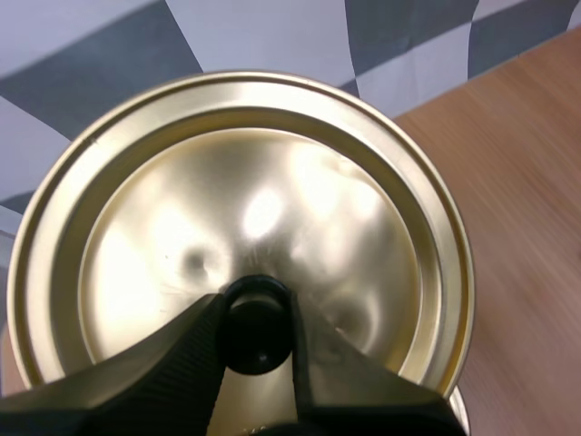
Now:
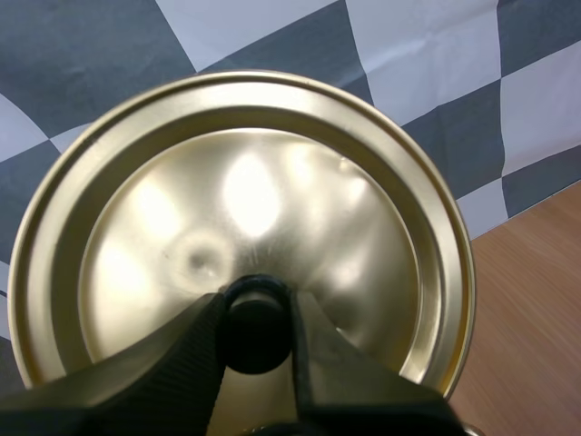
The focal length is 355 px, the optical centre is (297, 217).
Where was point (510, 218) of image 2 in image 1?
[470, 79]
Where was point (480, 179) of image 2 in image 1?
[448, 21]
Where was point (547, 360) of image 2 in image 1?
[485, 230]
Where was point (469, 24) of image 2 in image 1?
out of view
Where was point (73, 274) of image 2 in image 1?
moved
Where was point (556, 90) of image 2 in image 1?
out of view
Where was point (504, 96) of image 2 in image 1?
out of view
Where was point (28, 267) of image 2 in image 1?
moved
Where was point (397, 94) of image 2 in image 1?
out of view
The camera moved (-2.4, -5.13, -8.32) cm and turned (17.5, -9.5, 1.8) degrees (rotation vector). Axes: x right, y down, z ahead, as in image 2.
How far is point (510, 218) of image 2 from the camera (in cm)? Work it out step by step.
Same point in image 1: (470, 79)
Lens distortion: small
Corrected for the turn = (470, 79) rotated by (-17.5, 9.5, -1.8) degrees = (531, 180)
Shift in y = 180 − 218 = -38 px
Pixels from centre = 180 − 217 = -37 px
Depth = (focal length × move down − pixels from centre × move ahead) / shift = (355 × (-5.13) − (-37) × (-8.32)) / (-38) = (-1821.15 − 307.84) / (-38) = -2128.99 / (-38) = 56.0 cm
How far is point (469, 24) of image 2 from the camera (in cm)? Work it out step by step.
Same point in image 1: out of view, so can't triangulate
Depth by eye ≈ 37.4 cm
